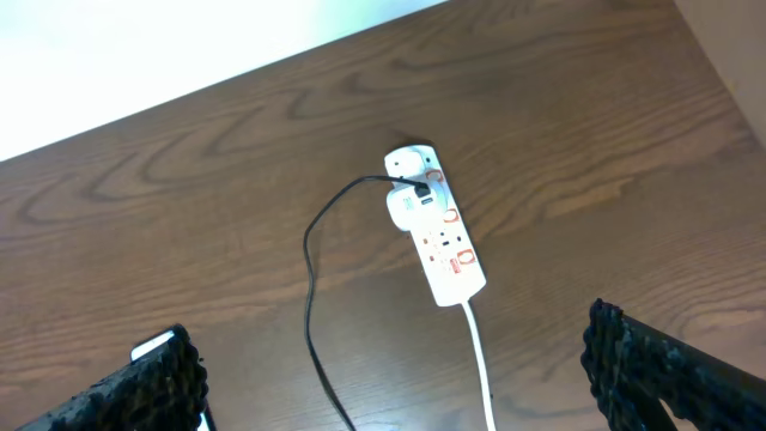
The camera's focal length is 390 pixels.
hmm, the white adapter near (424, 211)... left of my hand or right? Answer in JSON.
=> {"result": "right"}
Can you tell how far the white adapter near (424, 211) is from the camera (cm)? Answer in JSON.
=> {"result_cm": 45.2}
